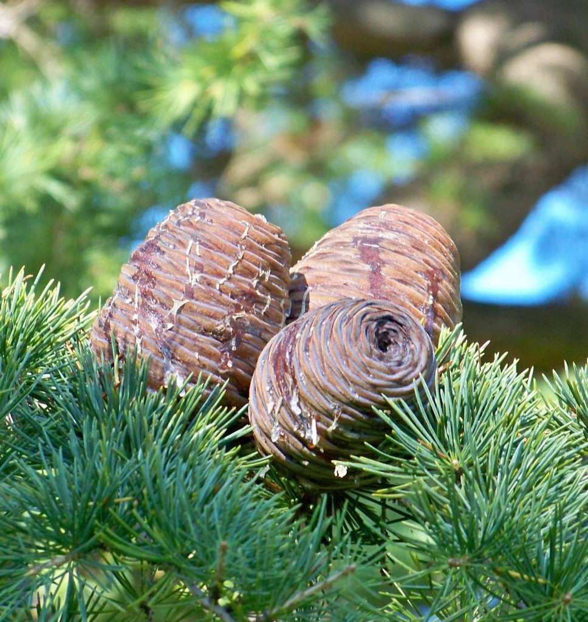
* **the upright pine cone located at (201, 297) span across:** 0.05 meters.
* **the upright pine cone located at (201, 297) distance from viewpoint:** 0.38 meters.
